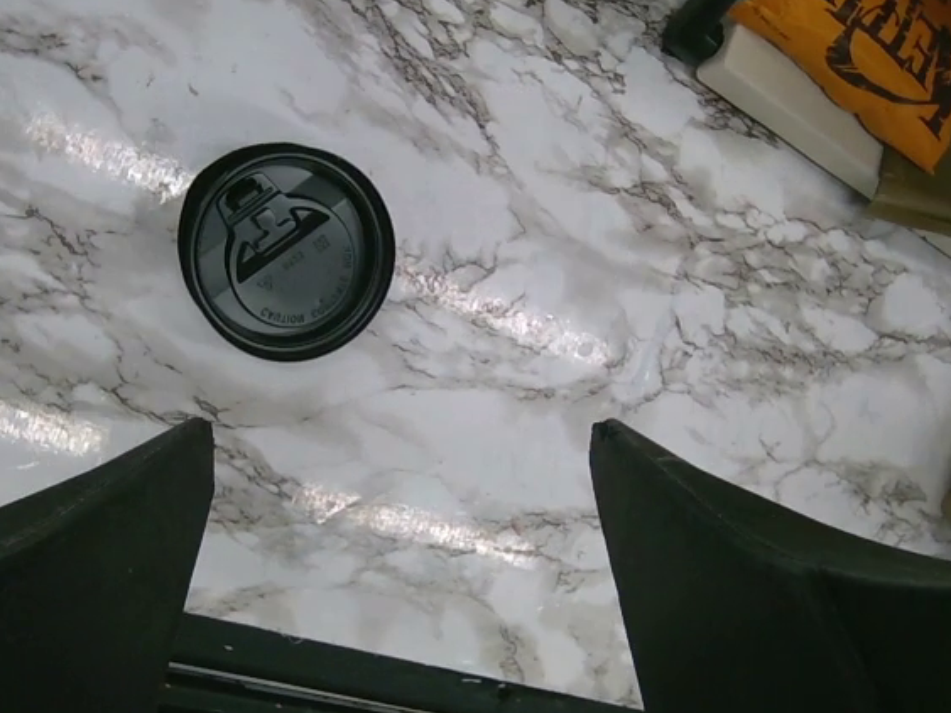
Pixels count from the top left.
Compared with the jaws, the loose black lid located at (284, 249) is off to the left.
Only counting the approach direction, the loose black lid located at (284, 249) is forward of the fingertip plane by 14.4 centimeters.
